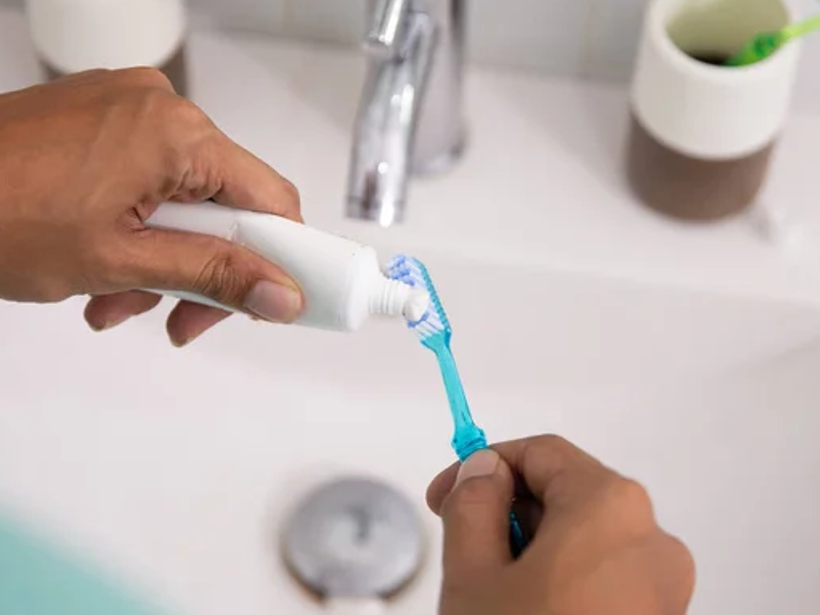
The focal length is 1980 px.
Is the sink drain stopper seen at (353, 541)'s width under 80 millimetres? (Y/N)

Y.

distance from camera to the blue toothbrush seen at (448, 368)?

About 724 millimetres.

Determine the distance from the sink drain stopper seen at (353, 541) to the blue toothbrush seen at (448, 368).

About 135 millimetres.

